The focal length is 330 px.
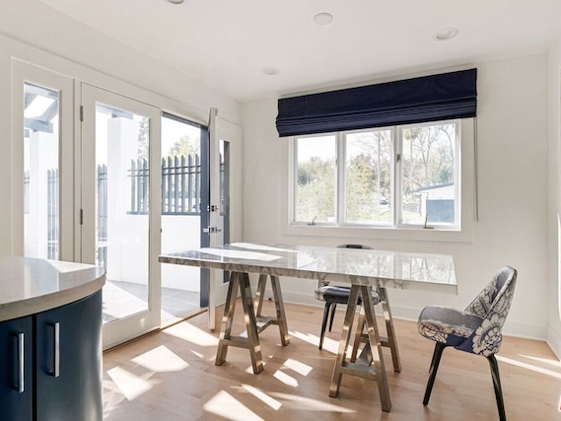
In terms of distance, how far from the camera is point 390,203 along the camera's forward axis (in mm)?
3541

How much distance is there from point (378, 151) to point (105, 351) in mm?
3172

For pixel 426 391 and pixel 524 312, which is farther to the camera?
pixel 524 312

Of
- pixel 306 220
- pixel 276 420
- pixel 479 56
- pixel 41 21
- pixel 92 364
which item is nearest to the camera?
pixel 92 364

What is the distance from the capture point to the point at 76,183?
2495 mm

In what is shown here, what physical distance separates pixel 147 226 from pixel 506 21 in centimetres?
333

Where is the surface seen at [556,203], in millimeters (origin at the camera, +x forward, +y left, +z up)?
(2636, -2250, 56)

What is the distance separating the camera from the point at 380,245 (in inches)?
138

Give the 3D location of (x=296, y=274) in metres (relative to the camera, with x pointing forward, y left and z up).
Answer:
(1.85, -0.09, -0.36)

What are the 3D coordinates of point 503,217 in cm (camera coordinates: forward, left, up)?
(301, -207, -6)

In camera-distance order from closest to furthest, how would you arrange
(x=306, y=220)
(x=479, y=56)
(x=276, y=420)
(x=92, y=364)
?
(x=92, y=364) → (x=276, y=420) → (x=479, y=56) → (x=306, y=220)

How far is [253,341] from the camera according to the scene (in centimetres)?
236

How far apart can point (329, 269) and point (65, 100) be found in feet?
7.23

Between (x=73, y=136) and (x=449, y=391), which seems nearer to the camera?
(x=449, y=391)

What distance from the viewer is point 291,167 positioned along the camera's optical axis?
4115 millimetres

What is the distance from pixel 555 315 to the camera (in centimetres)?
268

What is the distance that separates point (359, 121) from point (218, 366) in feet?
8.90

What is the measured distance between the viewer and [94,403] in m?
1.09

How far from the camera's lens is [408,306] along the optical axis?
135 inches

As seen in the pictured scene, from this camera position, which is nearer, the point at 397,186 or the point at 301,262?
the point at 301,262

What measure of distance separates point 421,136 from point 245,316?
8.22 ft

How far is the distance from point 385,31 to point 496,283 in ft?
6.58

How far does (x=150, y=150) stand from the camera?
309 cm
